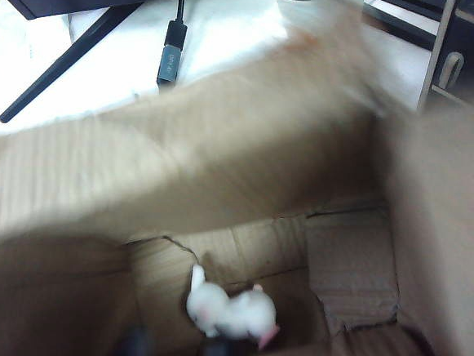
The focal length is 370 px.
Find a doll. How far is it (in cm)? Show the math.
Location: (230, 311)
Opposite edges: (187, 296), (276, 325)
Span in the image = sqrt((276 - 187)^2 + (325 - 296)^2) = 94 px
True span: about 6.5 cm
Depth = focal length * true span / span in the image = 370 * 6.5 / 94 = 25.6 cm
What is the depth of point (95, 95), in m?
0.434
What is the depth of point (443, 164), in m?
0.119
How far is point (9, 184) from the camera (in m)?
0.189
